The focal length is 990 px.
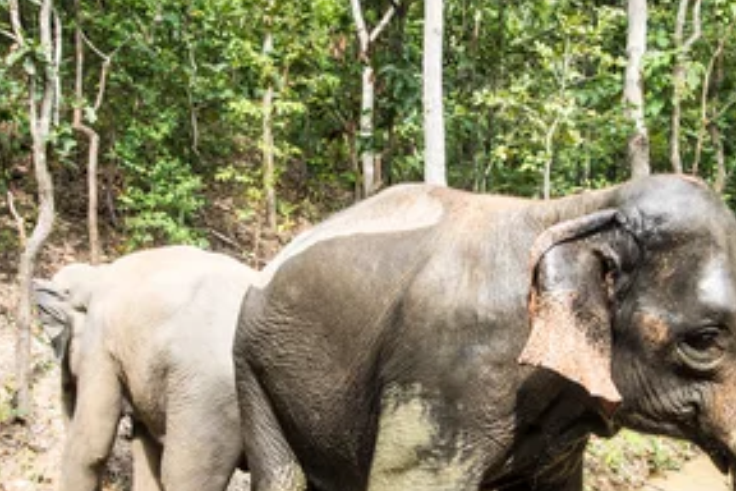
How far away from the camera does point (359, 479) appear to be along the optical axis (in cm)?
436

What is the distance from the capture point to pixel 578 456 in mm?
4047

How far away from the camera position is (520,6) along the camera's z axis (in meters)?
13.8

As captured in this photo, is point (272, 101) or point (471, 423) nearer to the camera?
point (471, 423)

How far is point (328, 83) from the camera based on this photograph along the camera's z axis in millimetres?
13109

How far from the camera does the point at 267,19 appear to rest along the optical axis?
38.4 ft

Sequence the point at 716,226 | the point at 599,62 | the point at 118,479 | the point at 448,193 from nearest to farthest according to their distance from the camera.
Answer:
the point at 716,226 < the point at 448,193 < the point at 118,479 < the point at 599,62

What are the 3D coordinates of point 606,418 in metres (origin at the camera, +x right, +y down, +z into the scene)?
(0.89, 0.64, 3.60)

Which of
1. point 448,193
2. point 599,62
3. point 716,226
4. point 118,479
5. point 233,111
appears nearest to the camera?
point 716,226

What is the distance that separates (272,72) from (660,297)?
28.3 ft

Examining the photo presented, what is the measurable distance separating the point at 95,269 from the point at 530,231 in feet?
13.1

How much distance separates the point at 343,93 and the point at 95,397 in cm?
981

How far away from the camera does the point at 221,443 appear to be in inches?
224

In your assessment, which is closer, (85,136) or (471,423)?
(471,423)

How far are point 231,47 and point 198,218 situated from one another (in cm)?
337

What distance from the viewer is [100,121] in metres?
12.9

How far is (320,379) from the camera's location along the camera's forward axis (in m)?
4.34

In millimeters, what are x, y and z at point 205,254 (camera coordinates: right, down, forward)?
(-1059, 64, 6538)

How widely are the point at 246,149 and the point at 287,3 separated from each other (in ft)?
14.6

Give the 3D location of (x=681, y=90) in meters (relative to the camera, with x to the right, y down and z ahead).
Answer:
(4.20, -2.06, 13.26)

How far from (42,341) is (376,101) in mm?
7007

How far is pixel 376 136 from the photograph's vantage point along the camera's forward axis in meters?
13.4

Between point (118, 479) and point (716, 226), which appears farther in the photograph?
point (118, 479)
